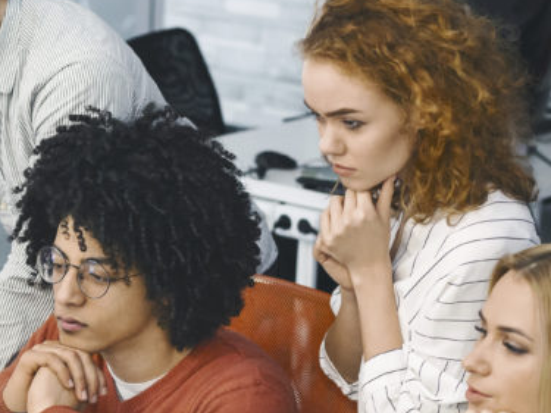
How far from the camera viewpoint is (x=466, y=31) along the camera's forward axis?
2.16m

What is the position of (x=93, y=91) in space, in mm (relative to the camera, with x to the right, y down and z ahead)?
(-269, -170, 2416)

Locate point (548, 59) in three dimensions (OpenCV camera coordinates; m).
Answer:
(0.67, -0.36, 4.19)

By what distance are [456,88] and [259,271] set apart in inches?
19.0

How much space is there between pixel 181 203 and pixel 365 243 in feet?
0.82

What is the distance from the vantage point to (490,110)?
7.04 ft

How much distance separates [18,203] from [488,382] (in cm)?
71

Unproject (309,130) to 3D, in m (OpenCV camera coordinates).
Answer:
(0.09, -0.21, 4.56)

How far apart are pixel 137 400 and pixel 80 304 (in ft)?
0.55

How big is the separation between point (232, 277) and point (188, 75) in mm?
2285

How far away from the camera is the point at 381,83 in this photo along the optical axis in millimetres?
2105

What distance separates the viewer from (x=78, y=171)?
6.71ft

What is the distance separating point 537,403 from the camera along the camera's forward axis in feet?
5.79

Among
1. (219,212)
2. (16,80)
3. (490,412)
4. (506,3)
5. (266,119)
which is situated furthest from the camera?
(266,119)

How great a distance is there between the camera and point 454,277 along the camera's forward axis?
2.07 meters

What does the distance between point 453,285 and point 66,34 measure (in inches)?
29.3

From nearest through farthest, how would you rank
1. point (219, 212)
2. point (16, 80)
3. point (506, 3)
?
point (219, 212) → point (16, 80) → point (506, 3)

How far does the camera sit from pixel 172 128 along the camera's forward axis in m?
2.12

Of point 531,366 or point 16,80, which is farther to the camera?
point 16,80

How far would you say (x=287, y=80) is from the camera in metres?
6.64

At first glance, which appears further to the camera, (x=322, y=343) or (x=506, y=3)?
(x=506, y=3)

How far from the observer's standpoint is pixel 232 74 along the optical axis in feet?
22.4

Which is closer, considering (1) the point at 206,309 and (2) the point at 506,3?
(1) the point at 206,309
